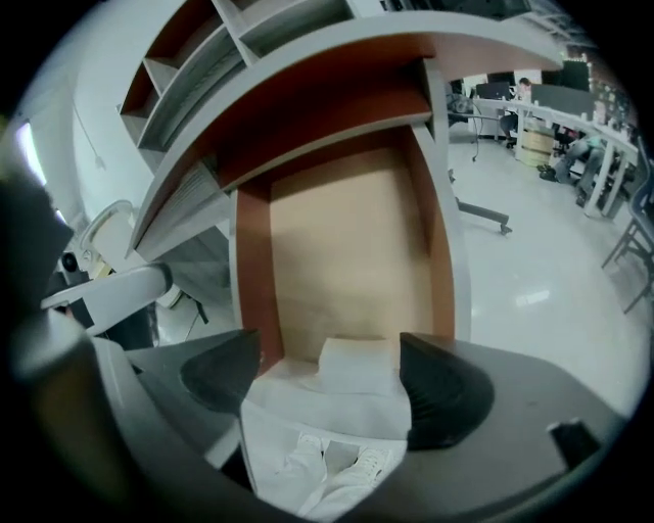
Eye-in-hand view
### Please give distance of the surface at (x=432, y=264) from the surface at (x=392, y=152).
11.5 cm

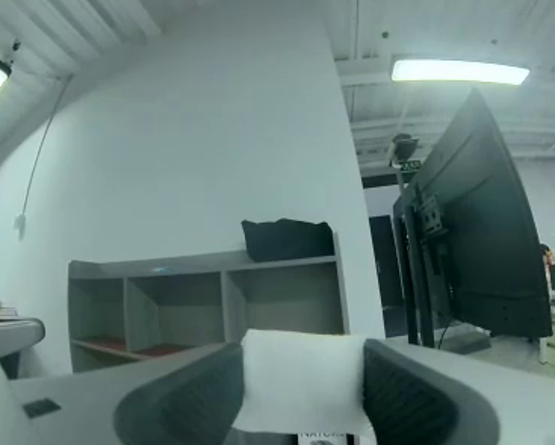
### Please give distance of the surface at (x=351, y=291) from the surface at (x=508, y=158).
54.0 cm

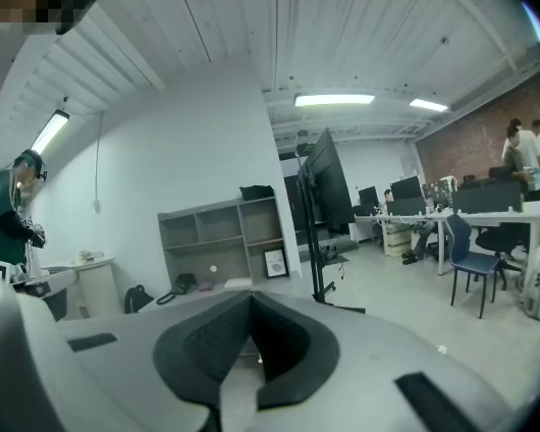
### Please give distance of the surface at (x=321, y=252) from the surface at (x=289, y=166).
293.3 cm

